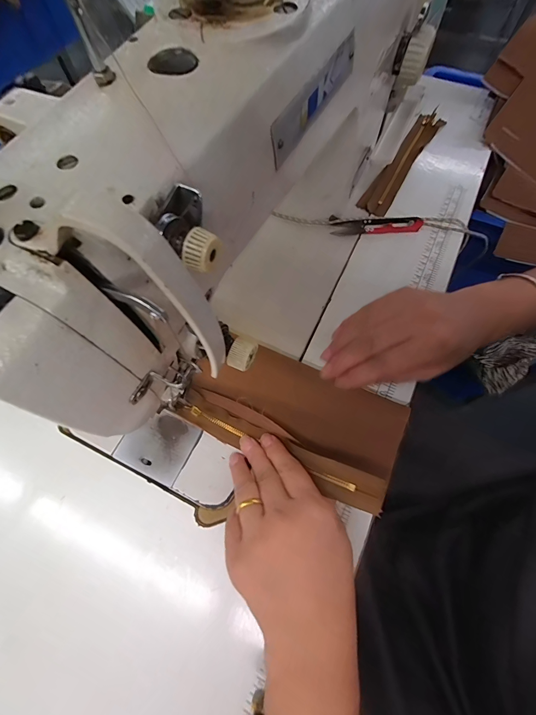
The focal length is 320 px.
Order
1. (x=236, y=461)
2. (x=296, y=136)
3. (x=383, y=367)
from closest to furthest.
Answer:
(x=296, y=136)
(x=383, y=367)
(x=236, y=461)

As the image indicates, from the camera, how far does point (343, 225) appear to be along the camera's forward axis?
38.3cm

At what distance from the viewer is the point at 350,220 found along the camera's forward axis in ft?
1.261

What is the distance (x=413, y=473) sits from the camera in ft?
1.456

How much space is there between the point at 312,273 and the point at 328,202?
0.082 meters

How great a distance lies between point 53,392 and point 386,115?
1.521 ft

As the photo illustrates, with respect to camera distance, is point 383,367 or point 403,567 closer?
point 383,367

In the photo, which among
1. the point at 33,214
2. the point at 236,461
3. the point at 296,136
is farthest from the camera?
the point at 236,461

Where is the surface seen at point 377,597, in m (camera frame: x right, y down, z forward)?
(0.131, 0.288, 0.385)

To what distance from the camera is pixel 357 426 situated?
294mm

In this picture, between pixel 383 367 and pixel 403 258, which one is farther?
pixel 403 258

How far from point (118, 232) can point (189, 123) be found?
59 millimetres

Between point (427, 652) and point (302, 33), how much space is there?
0.543 m

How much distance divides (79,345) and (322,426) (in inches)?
9.01

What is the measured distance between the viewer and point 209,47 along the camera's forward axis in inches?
5.66

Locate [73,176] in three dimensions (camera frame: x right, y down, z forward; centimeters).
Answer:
(-7.0, -6.5, 11.5)

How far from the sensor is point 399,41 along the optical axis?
0.915 ft

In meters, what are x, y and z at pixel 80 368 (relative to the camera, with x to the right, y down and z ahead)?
(-0.069, 0.004, 0.118)

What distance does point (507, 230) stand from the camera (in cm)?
47.4

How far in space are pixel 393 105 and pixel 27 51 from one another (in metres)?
1.111

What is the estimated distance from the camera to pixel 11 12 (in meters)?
0.818

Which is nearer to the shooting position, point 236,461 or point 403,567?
point 236,461

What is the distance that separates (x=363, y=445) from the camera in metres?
0.288
